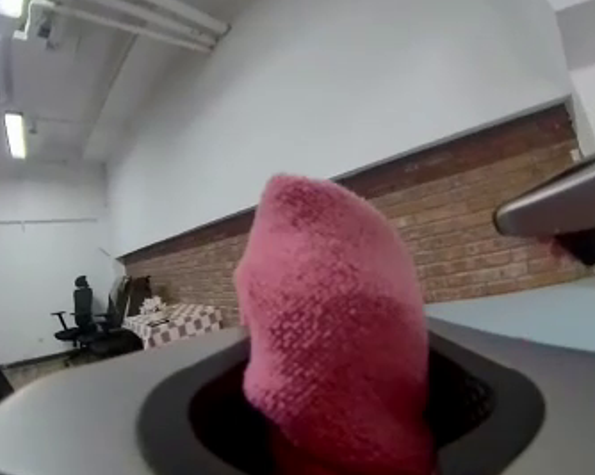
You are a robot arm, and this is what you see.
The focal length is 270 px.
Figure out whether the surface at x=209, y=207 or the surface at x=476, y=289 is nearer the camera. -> surface at x=476, y=289
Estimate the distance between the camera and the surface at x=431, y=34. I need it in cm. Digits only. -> 77.2
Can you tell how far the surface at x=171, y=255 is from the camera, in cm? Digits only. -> 272.2
